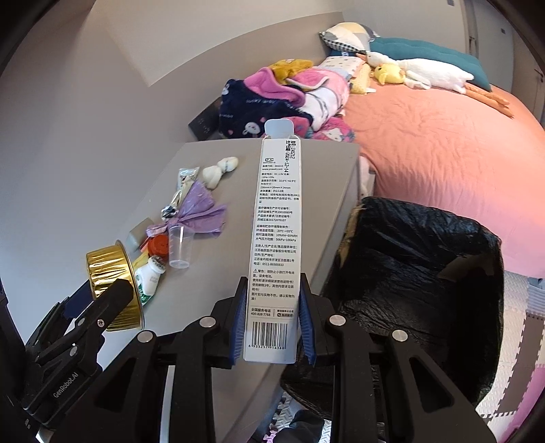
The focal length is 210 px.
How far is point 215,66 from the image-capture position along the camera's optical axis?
1.754 ft

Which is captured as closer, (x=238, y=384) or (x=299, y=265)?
(x=299, y=265)

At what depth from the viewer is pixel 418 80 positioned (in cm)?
79.3

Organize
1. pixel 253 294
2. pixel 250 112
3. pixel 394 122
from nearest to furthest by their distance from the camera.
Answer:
pixel 253 294 < pixel 250 112 < pixel 394 122

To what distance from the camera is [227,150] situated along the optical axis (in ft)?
1.422

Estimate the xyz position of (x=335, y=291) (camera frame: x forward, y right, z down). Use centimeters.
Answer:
(36.3, 11.5, 11.4)

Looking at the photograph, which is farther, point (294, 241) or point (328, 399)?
point (328, 399)

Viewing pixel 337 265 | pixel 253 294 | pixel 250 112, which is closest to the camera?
pixel 253 294

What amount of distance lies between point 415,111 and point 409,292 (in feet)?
2.790

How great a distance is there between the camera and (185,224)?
1.102 feet

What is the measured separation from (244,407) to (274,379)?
0.205 ft

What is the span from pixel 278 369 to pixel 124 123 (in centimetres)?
61.1

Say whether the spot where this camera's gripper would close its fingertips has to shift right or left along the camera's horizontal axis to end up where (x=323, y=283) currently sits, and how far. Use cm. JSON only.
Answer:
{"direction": "right", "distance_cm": 7.6}

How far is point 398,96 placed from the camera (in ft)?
2.633

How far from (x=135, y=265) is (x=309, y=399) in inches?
14.10

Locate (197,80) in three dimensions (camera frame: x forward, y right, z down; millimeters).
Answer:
(504, -241, -471)

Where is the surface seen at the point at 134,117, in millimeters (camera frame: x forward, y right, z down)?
(392, -361, -291)

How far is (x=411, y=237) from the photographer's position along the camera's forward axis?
1.173ft

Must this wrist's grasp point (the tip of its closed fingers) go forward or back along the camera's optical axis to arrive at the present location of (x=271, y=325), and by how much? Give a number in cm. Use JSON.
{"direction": "back", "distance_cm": 3.2}

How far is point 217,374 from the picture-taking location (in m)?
0.204

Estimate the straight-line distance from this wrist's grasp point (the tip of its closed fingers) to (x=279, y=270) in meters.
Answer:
0.028

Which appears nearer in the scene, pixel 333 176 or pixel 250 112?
pixel 333 176

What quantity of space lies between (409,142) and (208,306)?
848 mm

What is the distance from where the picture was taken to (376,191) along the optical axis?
71.6 centimetres

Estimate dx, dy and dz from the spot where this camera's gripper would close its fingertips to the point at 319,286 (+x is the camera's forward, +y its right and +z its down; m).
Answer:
(0.156, 0.064, 0.045)

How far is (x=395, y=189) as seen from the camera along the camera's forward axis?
0.660 m

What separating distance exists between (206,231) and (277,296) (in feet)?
0.801
